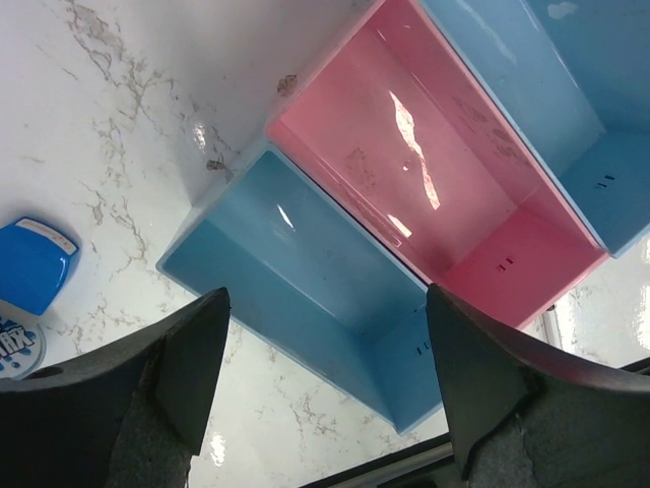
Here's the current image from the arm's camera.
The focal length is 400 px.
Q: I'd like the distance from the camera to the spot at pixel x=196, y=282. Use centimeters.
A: 18.0cm
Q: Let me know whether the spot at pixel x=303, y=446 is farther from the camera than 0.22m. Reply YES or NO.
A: YES
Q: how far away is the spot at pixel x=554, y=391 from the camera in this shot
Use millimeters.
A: 64mm
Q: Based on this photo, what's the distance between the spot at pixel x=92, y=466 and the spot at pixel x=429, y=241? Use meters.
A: 0.231m
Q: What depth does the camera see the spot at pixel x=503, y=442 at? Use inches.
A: 3.3in
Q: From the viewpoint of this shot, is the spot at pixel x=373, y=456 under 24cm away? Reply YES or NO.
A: NO
